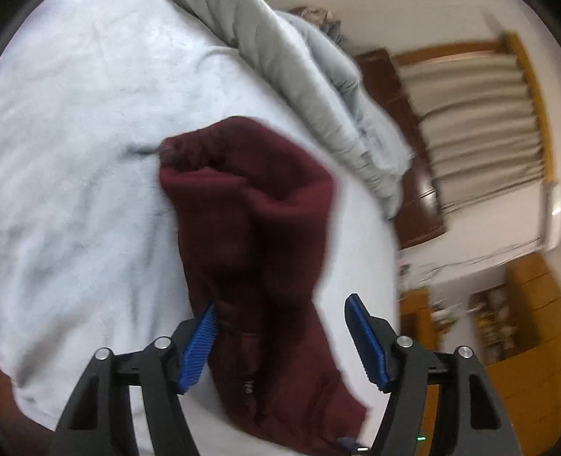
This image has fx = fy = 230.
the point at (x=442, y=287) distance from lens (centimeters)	181.0
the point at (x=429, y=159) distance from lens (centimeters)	147.9
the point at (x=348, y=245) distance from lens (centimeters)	59.0
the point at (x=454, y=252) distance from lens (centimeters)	166.0
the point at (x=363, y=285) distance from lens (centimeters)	63.0
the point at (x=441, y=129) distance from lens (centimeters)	137.3
